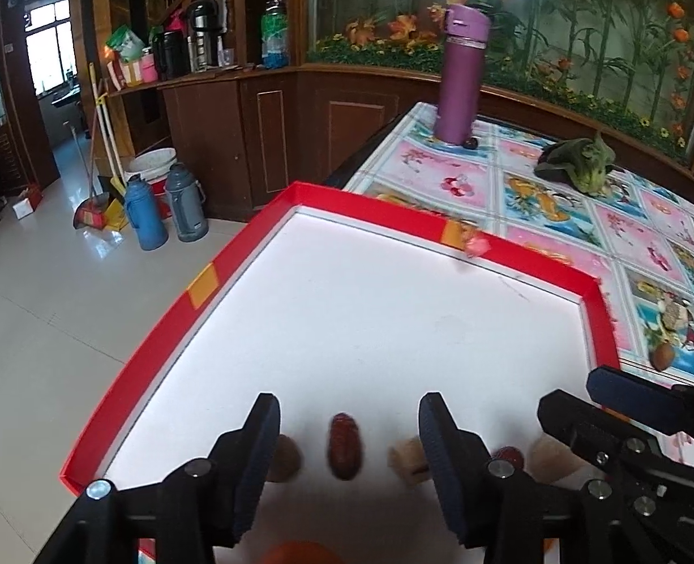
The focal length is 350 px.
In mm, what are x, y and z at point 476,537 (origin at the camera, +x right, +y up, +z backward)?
(29, -55, -58)

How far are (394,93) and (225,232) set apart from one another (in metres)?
0.964

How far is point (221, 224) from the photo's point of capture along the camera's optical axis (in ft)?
5.252

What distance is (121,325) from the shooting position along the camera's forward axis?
3.698ft

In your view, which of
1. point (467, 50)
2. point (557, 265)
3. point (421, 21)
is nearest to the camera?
point (557, 265)

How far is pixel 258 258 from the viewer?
9.48 inches

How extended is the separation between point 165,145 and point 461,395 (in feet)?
6.698

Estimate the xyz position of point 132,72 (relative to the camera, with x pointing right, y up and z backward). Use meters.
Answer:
(-1.010, 1.032, -1.203)

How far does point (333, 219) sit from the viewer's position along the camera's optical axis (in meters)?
0.278

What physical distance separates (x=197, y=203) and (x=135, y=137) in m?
0.680

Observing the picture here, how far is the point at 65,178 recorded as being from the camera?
228.3 cm

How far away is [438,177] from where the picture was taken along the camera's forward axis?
38.7cm

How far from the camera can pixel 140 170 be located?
145.2 cm

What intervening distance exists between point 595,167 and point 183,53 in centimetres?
157.6

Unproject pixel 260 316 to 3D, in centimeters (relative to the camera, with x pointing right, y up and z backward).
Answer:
(-5.2, -2.0, -20.3)

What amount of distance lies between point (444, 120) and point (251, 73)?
1011 mm

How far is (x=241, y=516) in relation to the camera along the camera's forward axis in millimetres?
65

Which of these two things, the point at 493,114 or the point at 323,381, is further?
the point at 493,114

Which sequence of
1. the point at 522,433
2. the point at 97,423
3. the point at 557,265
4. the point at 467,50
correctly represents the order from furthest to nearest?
the point at 467,50 → the point at 557,265 → the point at 522,433 → the point at 97,423

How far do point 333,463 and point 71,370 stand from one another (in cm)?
133.2

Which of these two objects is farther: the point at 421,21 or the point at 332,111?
the point at 332,111

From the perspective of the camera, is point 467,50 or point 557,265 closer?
point 557,265

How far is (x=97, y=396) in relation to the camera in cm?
90.5
